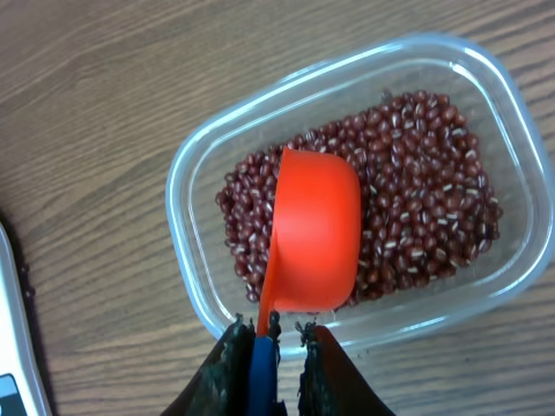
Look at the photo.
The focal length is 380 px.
left-right and up-down from the gripper axis to the bowl at pixel (x=434, y=62): right: 61 mm / up: 61 mm
camera-to-bowl at pixel (x=434, y=62) distance: 155 mm
